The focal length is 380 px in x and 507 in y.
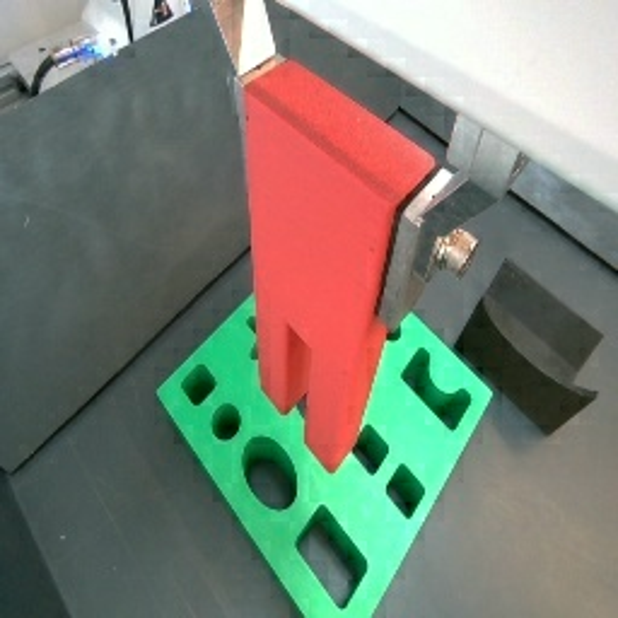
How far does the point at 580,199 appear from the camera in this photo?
555mm

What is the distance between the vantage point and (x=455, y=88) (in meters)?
0.073

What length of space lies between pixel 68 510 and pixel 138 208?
0.761 ft

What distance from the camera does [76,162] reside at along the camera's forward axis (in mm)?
364

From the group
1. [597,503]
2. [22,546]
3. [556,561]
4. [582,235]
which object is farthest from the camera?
[582,235]

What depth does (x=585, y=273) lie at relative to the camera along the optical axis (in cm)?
49.9

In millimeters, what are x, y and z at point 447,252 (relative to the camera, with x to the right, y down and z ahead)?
(43, -13, 112)

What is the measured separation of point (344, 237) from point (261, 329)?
0.093 metres

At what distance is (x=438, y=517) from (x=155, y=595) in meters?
0.262

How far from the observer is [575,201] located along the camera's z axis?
552 millimetres

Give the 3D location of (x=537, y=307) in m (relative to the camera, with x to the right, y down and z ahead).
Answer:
(0.280, -0.003, 0.446)

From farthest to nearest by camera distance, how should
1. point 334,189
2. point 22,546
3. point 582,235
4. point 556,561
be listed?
point 582,235 > point 556,561 > point 22,546 > point 334,189

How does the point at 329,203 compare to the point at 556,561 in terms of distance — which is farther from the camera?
the point at 556,561

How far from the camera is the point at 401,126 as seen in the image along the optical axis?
0.615 metres

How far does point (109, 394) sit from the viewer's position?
15.65 inches

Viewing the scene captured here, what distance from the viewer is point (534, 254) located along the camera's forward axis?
0.509 meters

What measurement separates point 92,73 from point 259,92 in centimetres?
32.7

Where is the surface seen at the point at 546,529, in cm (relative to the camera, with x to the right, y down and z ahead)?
(23.6, 15.8, 36.0)

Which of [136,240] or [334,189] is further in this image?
[136,240]

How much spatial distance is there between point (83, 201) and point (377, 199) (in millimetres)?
358

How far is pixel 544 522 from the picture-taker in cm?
36.3

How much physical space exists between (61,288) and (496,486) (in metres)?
0.453

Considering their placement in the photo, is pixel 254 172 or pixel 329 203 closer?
pixel 329 203
